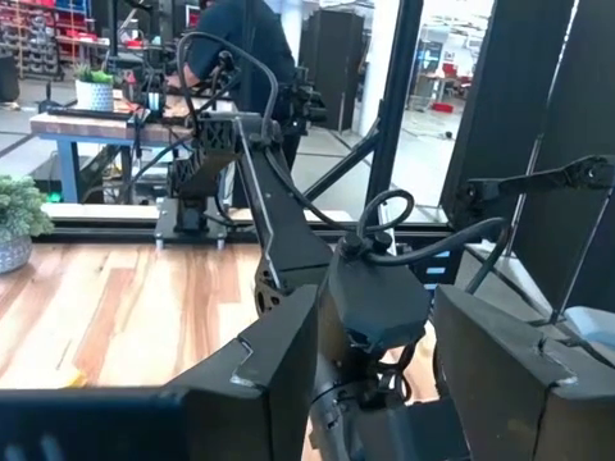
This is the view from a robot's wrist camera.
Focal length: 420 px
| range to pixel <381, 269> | 27.4 cm |
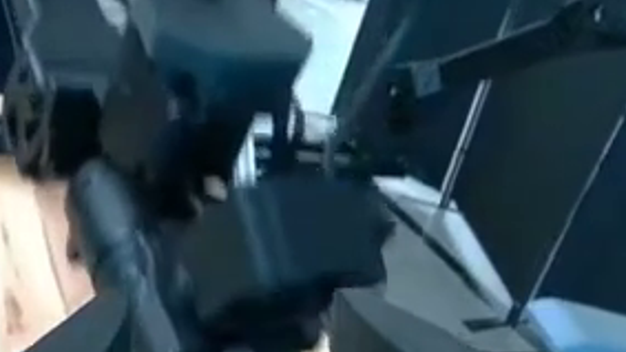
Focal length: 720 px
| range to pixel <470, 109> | 312.0 cm |
